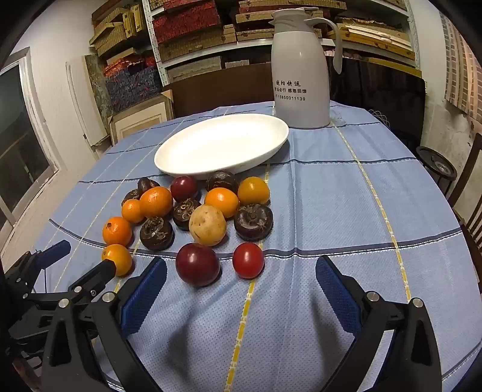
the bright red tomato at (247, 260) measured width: 3 centimetres
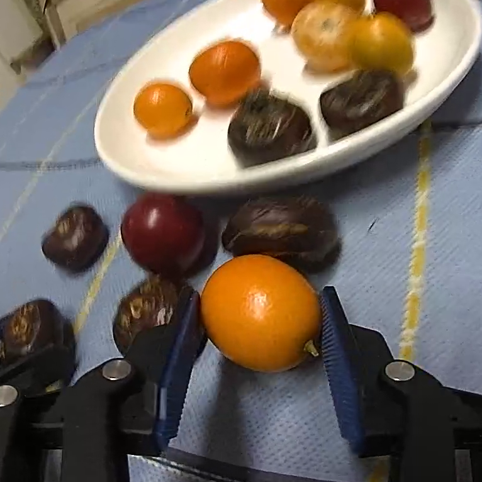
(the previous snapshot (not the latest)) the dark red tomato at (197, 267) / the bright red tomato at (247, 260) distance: 4 centimetres
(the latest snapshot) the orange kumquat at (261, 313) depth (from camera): 11 centimetres
